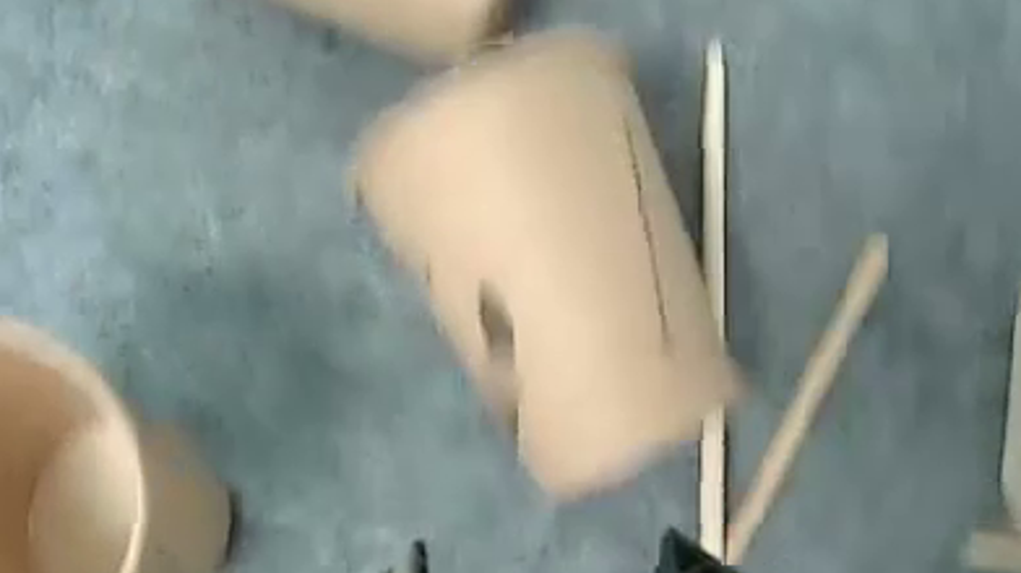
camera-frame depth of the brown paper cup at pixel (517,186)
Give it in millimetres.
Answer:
249
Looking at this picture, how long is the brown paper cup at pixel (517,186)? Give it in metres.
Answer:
0.091
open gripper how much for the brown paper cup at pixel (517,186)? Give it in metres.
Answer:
0.060
